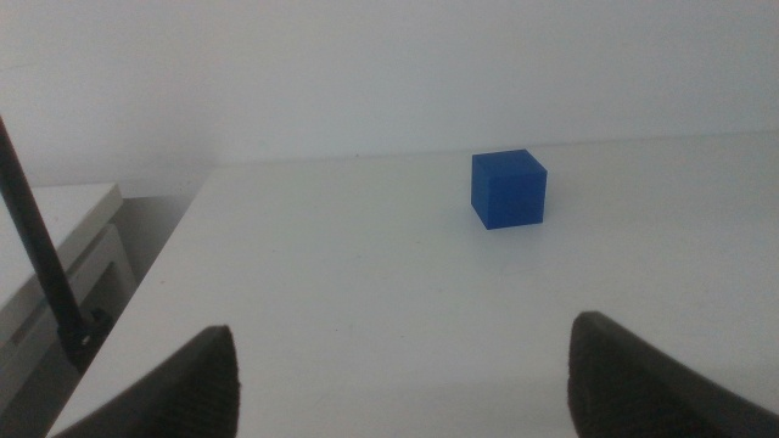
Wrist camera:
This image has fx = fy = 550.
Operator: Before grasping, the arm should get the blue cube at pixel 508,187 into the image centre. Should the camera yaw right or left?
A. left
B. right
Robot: B
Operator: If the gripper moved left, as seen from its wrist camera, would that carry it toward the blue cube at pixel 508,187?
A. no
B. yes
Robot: A
